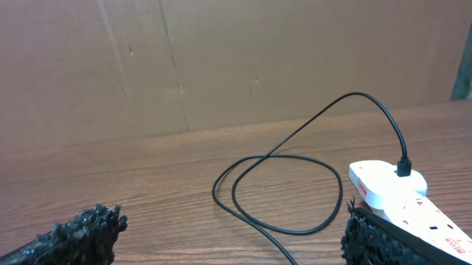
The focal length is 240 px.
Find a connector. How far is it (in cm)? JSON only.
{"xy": [403, 165], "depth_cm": 28.3}
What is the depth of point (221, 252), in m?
0.295
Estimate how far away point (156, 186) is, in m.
0.444
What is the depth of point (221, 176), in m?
0.436
